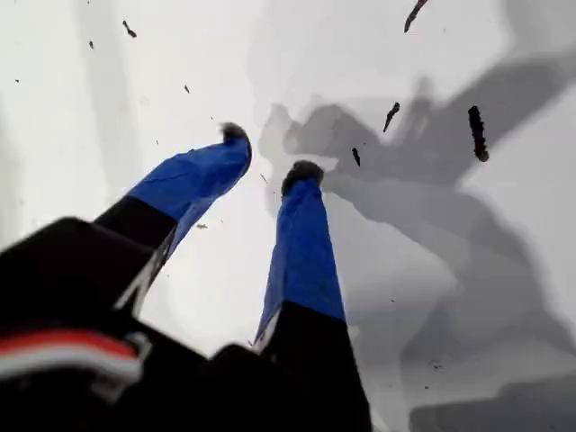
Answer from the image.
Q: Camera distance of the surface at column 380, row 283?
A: Around 16.7 cm.
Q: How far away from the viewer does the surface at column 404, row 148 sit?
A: Looks like 14.2 cm.
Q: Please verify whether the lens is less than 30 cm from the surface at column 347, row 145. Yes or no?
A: Yes.
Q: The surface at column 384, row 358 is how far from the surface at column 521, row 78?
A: I get 11.3 cm.
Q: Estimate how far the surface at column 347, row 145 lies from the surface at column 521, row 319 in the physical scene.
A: It comes to 7.9 cm.
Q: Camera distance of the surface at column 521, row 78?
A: I'd estimate 11.8 cm.
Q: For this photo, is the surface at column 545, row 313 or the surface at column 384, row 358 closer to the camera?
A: The nearer one is the surface at column 545, row 313.
